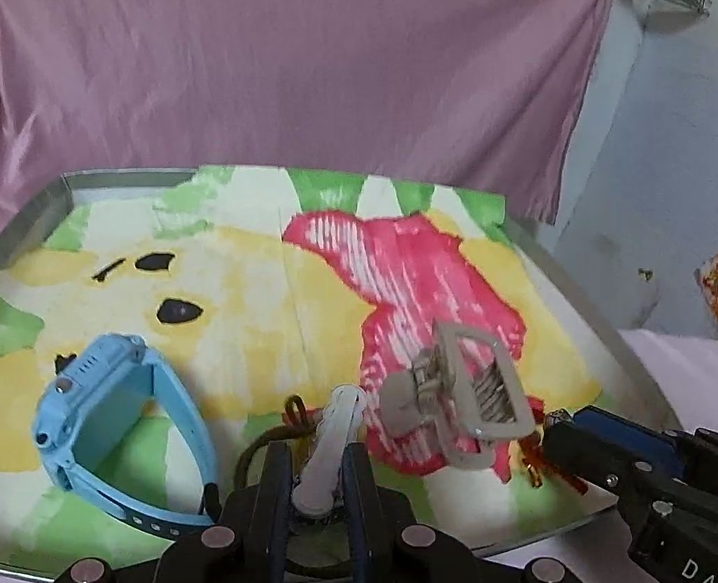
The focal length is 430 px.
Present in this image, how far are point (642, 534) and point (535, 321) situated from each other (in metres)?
0.193

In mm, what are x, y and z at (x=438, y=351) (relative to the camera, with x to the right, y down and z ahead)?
(33, 24, 174)

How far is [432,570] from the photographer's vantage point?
0.061 m

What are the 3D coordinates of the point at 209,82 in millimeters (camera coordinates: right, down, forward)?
(-277, -418, 725)

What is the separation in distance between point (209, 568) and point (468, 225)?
12.00 inches

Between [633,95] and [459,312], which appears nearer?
[459,312]

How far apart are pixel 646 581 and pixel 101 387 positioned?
0.811 ft

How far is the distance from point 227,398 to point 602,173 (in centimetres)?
139.5

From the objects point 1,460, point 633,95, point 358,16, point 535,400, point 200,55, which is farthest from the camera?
point 633,95

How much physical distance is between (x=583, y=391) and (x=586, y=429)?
0.309 ft

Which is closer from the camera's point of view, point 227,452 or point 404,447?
point 227,452

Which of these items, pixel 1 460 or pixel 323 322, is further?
pixel 323 322

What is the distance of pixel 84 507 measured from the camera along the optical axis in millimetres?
106

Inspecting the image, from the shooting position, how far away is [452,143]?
934 millimetres

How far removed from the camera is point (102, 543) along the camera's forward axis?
0.100 meters

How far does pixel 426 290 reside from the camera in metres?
0.271

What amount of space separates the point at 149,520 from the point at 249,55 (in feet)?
2.758

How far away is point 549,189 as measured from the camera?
3.619 feet

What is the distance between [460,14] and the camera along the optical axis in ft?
2.581

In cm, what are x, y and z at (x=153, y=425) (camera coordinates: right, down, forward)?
(-7.8, 5.0, 14.2)

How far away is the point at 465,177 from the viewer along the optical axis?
3.287ft

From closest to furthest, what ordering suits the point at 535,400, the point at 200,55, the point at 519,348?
the point at 535,400, the point at 519,348, the point at 200,55

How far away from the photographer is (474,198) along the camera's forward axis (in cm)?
33.3
